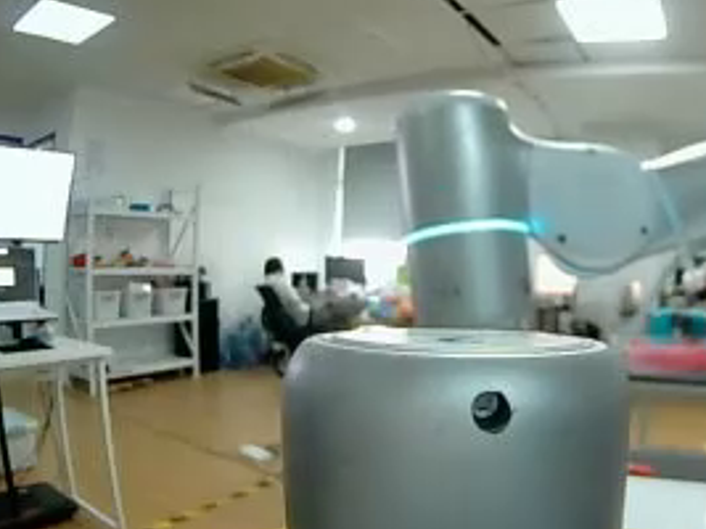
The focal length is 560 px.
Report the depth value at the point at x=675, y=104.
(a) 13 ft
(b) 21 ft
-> a
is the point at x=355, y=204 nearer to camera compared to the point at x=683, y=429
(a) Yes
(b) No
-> b
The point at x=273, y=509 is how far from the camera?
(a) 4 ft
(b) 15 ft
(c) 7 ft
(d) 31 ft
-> c
